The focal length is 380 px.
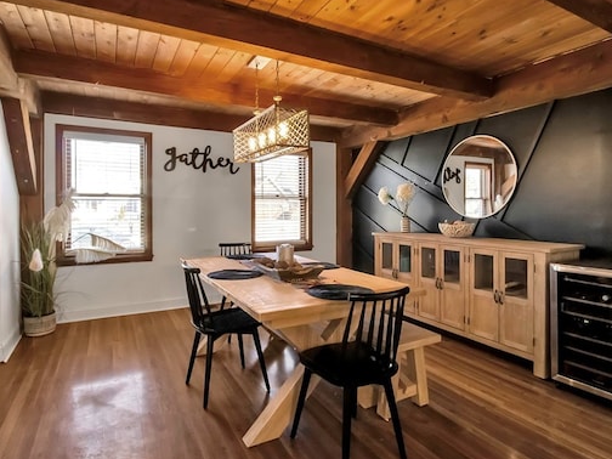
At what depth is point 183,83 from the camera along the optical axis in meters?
3.34

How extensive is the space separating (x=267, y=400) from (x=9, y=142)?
3233mm

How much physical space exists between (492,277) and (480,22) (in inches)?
80.7

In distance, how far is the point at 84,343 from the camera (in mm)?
3572

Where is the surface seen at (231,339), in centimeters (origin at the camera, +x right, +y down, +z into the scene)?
(-74, 108, 374)

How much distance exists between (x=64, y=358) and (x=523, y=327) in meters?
3.83

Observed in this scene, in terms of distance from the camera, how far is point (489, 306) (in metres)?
3.33

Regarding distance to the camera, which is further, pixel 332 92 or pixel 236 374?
pixel 332 92

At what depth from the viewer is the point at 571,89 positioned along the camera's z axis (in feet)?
9.32

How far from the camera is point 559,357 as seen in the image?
2.79 meters

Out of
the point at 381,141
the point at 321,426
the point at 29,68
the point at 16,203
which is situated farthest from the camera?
the point at 381,141

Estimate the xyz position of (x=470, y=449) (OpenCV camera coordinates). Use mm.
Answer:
(896, 1200, 2092)

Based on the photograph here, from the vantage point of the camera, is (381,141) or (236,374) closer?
(236,374)

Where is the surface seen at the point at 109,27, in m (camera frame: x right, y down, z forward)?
(-1.32, -1.36, 2.47)

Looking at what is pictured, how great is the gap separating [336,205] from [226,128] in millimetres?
2076

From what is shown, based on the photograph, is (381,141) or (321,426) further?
(381,141)

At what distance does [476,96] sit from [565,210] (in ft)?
4.07

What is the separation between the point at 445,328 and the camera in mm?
3773

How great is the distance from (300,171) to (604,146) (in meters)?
3.60

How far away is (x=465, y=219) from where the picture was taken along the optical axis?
410 centimetres

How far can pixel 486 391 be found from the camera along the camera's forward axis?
274 centimetres

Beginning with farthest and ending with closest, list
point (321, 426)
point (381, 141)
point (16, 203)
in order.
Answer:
point (381, 141) → point (16, 203) → point (321, 426)

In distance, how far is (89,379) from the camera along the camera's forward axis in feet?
9.37
